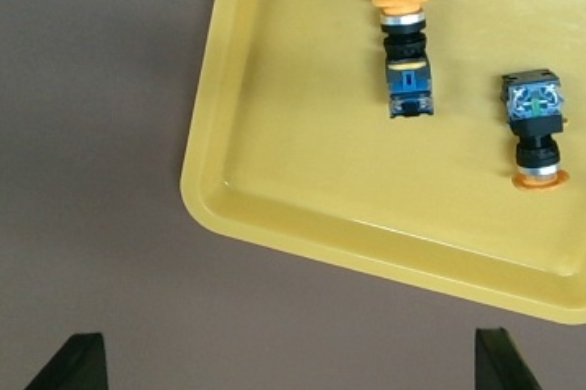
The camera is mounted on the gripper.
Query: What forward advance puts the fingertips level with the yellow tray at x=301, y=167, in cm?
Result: 30.6cm
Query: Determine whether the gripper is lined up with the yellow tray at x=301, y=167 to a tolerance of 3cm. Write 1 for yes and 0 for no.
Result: 1
